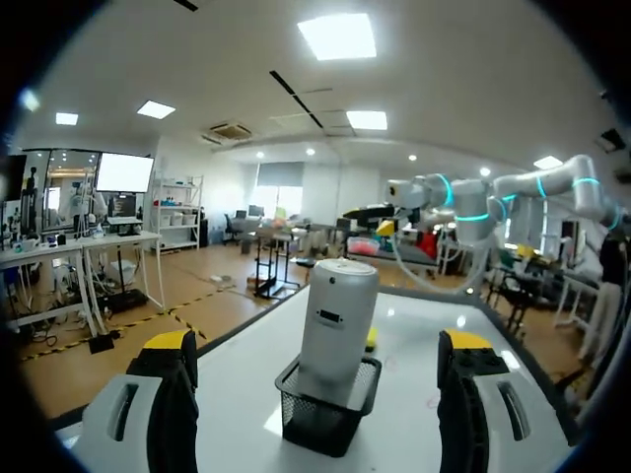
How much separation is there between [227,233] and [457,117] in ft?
19.098

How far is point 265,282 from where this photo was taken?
2504 millimetres

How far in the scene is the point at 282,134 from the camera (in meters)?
3.821

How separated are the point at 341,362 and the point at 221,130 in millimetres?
4526

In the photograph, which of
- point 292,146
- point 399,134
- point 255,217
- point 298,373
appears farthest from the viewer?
point 255,217

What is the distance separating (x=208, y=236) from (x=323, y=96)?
174.04 inches

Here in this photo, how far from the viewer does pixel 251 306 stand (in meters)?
2.070

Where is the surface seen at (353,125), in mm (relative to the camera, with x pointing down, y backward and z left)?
(-2014, -3118, -563)

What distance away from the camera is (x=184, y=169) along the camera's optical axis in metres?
3.983

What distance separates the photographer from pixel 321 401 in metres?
0.125

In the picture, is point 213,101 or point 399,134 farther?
point 399,134

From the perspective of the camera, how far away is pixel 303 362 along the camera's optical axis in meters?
0.145

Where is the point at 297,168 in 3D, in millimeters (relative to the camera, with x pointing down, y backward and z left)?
(-2013, -5339, 618)

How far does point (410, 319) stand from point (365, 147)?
13.443 ft

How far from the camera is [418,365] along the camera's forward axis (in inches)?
11.71

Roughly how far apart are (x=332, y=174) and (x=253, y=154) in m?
2.106

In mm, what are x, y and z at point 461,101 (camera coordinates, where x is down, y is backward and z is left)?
(-1755, -1674, -1746)

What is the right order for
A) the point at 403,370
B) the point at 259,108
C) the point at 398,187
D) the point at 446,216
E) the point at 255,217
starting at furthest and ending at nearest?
1. the point at 255,217
2. the point at 259,108
3. the point at 446,216
4. the point at 398,187
5. the point at 403,370

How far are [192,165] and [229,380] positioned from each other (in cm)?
536.2

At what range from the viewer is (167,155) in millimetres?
3435

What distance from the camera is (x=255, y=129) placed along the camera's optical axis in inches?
139.83

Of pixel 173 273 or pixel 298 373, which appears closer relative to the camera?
pixel 298 373

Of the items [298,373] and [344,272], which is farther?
[298,373]
